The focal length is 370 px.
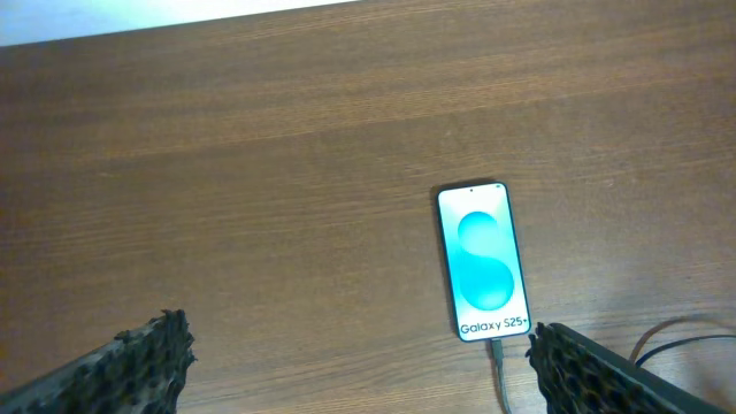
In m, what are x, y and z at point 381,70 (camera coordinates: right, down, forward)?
(0.014, -0.156, 0.425)

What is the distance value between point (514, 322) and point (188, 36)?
0.481 metres

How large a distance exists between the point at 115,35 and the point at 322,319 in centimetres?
40.3

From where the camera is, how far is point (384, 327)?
0.390 meters

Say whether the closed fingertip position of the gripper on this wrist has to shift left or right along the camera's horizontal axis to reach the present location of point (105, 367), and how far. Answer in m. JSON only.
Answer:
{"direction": "left", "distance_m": 0.049}

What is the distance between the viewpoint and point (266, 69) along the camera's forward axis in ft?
1.393

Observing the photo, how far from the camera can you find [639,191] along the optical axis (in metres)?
0.409

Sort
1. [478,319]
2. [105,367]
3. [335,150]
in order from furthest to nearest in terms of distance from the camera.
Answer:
[335,150]
[478,319]
[105,367]

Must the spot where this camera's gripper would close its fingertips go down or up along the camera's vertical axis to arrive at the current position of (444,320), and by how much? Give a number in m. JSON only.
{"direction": "down", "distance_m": 0.084}

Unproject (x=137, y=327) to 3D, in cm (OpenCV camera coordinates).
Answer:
(-24.5, 12.7, 39.2)

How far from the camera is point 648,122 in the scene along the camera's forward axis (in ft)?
1.374

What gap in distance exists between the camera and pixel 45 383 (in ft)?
0.201

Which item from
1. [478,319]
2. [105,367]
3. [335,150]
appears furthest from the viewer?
[335,150]

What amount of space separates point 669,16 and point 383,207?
40.7cm

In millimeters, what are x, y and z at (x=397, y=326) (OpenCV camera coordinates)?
(30, 124, 391)

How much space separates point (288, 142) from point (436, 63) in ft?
0.627

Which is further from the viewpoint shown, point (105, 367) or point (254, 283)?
point (254, 283)

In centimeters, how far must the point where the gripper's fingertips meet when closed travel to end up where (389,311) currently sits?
30.7

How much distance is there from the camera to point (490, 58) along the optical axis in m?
0.428

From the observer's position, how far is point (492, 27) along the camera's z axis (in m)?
0.432

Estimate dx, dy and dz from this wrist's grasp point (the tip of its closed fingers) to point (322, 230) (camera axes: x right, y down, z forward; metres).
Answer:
(-0.049, -0.009, 0.308)

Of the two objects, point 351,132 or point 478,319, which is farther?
point 351,132

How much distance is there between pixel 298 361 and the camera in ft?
1.265

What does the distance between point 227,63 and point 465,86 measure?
27.3 cm

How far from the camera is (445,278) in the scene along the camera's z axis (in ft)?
1.302

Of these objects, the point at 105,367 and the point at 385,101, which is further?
the point at 385,101

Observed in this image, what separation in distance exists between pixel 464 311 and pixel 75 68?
0.511 m
